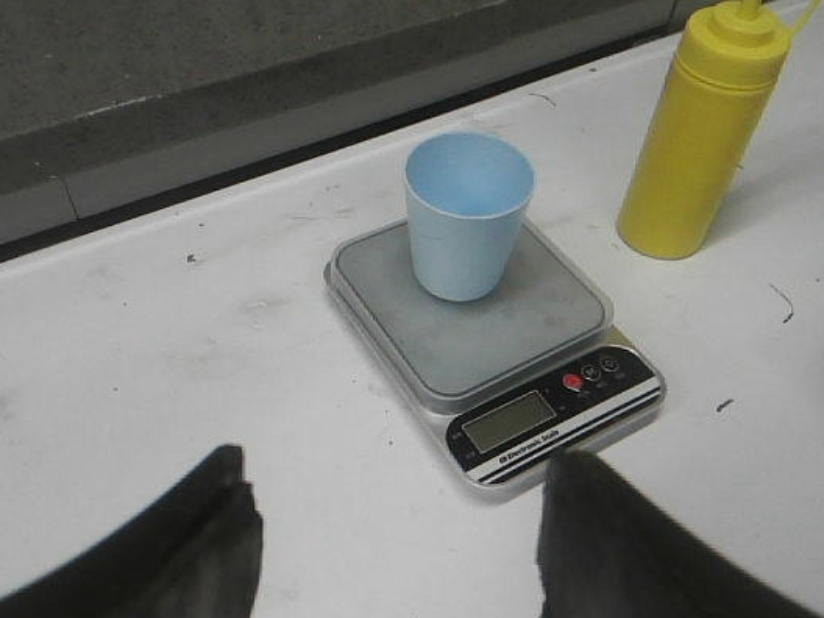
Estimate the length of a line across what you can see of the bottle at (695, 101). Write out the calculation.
Real size ≈ 6.2 cm
Edges: (663, 86), (753, 130)
Size in the image = sqrt((753 - 663)^2 + (130 - 86)^2) = 100 px
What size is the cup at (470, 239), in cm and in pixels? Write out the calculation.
Real size ≈ 10.0 cm
Edges: (470, 133), (470, 300)
Size in the image = 300 - 133 = 167 px
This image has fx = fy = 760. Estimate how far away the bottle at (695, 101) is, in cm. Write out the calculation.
Distance from the camera = focal length * real size / size in the image = 760 * 6.2 / 100 = 47.1 cm
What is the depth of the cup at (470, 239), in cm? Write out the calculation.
Distance from the camera = focal length * real size / size in the image = 760 * 10.0 / 167 = 45.5 cm
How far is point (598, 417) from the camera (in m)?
0.448
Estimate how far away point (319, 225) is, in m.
0.576
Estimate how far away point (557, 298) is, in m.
0.487
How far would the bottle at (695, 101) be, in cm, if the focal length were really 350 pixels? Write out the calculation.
Distance from the camera = focal length * real size / size in the image = 350 * 6.2 / 100 = 21.7 cm
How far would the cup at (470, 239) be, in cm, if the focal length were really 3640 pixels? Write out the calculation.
Distance from the camera = focal length * real size / size in the image = 3640 * 10.0 / 167 = 218.0 cm
